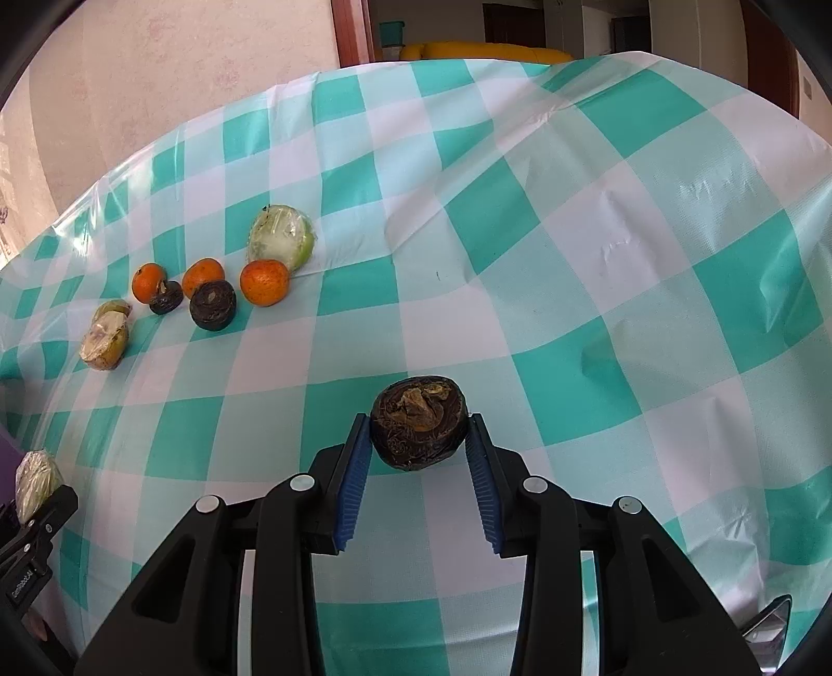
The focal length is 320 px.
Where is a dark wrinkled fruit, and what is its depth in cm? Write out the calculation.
Pixel: (417, 416)
Edges: (405, 379), (433, 463)
Apparent span = sqrt((433 - 405)^2 + (463 - 379)^2) = 89 px
Actual span ≈ 3.4 cm
Distance from the camera = focal length * actual span / apparent span = 320 * 3.4 / 89 = 12.2 cm
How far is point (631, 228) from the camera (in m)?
0.12
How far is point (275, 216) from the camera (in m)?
0.23
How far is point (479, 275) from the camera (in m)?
0.19
